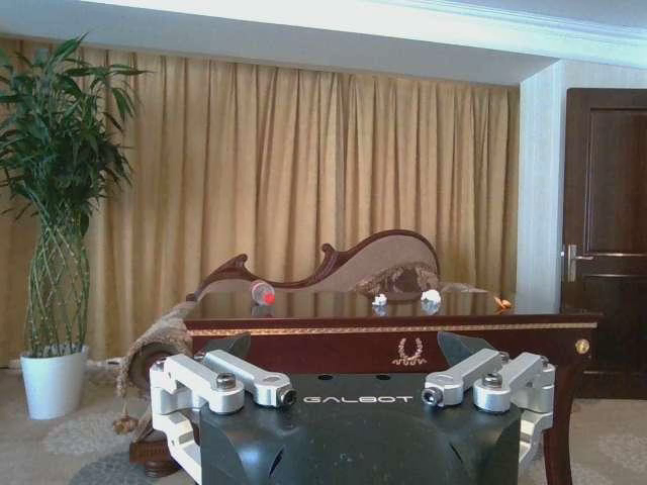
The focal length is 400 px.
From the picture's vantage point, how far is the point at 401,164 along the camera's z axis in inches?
131.70

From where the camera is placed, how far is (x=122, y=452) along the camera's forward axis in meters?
1.85

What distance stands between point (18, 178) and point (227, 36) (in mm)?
1463

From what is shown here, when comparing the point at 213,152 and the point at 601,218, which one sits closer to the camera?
the point at 601,218

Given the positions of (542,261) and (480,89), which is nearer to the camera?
(542,261)

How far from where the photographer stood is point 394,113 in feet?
10.91

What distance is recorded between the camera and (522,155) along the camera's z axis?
9.986 ft

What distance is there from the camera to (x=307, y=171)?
3.15 meters

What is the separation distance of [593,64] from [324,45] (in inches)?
73.19

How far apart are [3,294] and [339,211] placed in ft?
8.12

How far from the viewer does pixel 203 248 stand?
3.04m

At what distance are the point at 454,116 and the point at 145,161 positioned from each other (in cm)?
254.7

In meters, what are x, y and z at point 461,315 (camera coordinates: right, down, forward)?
(0.380, 0.191, 1.110)

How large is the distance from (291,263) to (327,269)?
1.884 feet

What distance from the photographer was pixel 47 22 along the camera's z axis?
2422 millimetres

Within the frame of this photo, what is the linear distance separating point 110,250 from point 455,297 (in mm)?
2534

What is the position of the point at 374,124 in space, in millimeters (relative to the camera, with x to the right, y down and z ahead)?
(407, -1022, 3308)

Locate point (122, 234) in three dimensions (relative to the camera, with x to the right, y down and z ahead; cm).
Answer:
(-148.3, -9.3, 289.9)

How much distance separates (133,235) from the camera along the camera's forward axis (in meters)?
2.92

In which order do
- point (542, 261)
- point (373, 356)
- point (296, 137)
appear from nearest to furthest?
point (373, 356) < point (542, 261) < point (296, 137)

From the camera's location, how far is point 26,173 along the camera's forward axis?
208.8 centimetres

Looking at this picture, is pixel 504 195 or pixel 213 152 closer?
pixel 213 152

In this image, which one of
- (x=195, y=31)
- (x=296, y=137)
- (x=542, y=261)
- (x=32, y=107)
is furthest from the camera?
(x=296, y=137)
